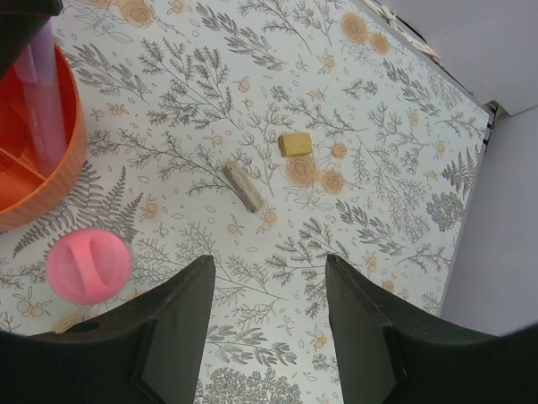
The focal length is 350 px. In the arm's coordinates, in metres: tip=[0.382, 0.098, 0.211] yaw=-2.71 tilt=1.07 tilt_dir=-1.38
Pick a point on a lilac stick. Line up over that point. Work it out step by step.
Lilac stick: pixel (43, 99)
Spot straight below the gripper: (190, 266)
Gap right in the image ~ -0.111 m
Gap up in the image ~ 0.104 m
Image right, in the arm's axes = (cos(yaw), sin(yaw)) = (cos(-2.71), sin(-2.71)) = (-0.908, -0.418)
Image up, in the arm's axes = (-sin(yaw), cos(yaw)) = (0.418, -0.908)
Move = gap right * image right + gap up * image up = -0.111 * (-0.908, -0.418) + 0.104 * (0.418, -0.908) = (0.144, -0.048) m
New position = tip + move = (0.382, 0.098) + (0.144, -0.048) = (0.526, 0.050) m
Length of the move = sqrt(0.144**2 + (-0.048)**2) = 0.152 m
Lined up before moving (within 0.02 m)? 0.152 >= 0.02, so no
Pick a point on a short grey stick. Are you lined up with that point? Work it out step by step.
Short grey stick: pixel (243, 187)
Spot straight below the gripper: (190, 266)
Gap right in the image ~ 0.045 m
Gap up in the image ~ 0.075 m
Image right, in the arm's axes = (cos(yaw), sin(yaw)) = (cos(-2.71), sin(-2.71)) = (-0.908, -0.418)
Image up, in the arm's axes = (-sin(yaw), cos(yaw)) = (0.418, -0.908)
Move = gap right * image right + gap up * image up = 0.045 * (-0.908, -0.418) + 0.075 * (0.418, -0.908) = (-0.010, -0.087) m
New position = tip + move = (0.382, 0.098) + (-0.010, -0.087) = (0.372, 0.011) m
Length of the move = sqrt((-0.010)**2 + (-0.087)**2) = 0.088 m
Lined up (within 0.02 m)? 0.088 >= 0.02, so no
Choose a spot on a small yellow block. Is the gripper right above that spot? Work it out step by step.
Small yellow block: pixel (297, 144)
Spot straight below the gripper: (190, 266)
Gap right in the image ~ 0.105 m
Gap up in the image ~ 0.129 m
Image right, in the arm's axes = (cos(yaw), sin(yaw)) = (cos(-2.71), sin(-2.71)) = (-0.908, -0.418)
Image up, in the arm's axes = (-sin(yaw), cos(yaw)) = (0.418, -0.908)
Move = gap right * image right + gap up * image up = 0.105 * (-0.908, -0.418) + 0.129 * (0.418, -0.908) = (-0.041, -0.161) m
New position = tip + move = (0.382, 0.098) + (-0.041, -0.161) = (0.341, -0.063) m
Length of the move = sqrt((-0.041)**2 + (-0.161)**2) = 0.166 m
Lined up (within 0.02 m)? 0.166 >= 0.02, so no
